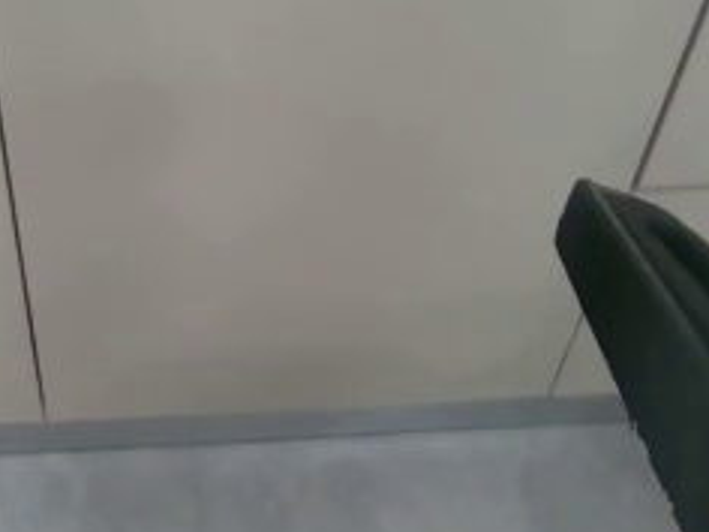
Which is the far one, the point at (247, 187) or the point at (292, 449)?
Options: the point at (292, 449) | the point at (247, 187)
the point at (292, 449)
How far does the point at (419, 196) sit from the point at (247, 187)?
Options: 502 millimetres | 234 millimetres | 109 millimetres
109 millimetres
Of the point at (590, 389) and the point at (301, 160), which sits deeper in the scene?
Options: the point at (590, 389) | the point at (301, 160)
the point at (590, 389)
